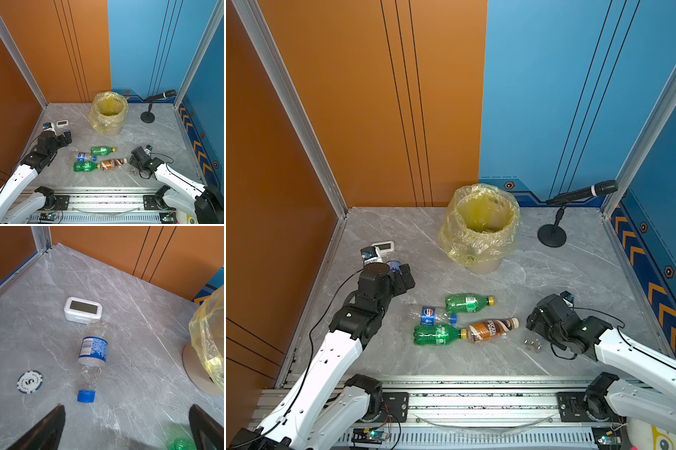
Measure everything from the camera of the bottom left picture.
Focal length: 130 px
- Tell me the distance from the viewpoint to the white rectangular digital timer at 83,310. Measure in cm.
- 32.3 cm
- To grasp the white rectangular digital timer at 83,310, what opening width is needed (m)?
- 0.059 m
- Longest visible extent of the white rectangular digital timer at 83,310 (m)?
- 0.087 m
